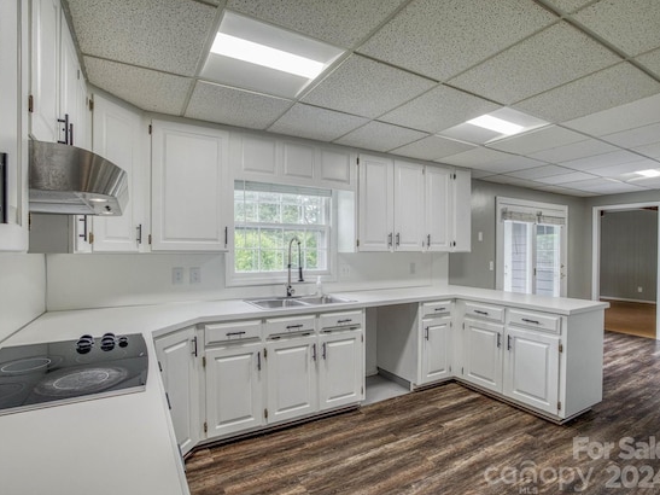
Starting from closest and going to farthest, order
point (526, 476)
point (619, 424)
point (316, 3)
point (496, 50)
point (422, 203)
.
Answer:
point (316, 3) < point (496, 50) < point (526, 476) < point (619, 424) < point (422, 203)

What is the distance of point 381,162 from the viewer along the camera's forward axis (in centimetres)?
343

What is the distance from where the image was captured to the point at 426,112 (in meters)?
2.53

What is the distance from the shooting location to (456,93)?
2.23 metres

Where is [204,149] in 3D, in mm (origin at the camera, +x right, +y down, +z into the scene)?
(-942, -734, 2540)

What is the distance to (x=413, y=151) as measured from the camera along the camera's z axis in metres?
3.44

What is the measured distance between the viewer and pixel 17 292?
1.70 meters

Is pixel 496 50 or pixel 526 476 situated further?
pixel 526 476

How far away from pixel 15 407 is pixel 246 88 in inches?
75.0

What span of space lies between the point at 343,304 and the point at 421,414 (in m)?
1.11

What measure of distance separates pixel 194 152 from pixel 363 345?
2.00m

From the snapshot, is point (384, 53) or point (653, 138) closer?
point (384, 53)

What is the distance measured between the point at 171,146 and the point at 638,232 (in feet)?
35.0

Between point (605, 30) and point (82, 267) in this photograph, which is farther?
point (82, 267)

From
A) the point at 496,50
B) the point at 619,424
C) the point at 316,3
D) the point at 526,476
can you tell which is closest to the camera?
the point at 316,3

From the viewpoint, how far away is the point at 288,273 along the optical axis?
3.06m

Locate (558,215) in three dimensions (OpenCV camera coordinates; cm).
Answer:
(374, -52, 592)

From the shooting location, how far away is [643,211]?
340 inches

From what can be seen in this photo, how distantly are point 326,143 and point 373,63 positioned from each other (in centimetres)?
126

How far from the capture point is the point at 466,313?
339cm

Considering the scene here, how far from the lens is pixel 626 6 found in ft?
4.83

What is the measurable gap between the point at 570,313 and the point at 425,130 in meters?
1.77

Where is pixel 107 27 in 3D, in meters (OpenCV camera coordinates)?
(-0.99, -0.98, 1.49)
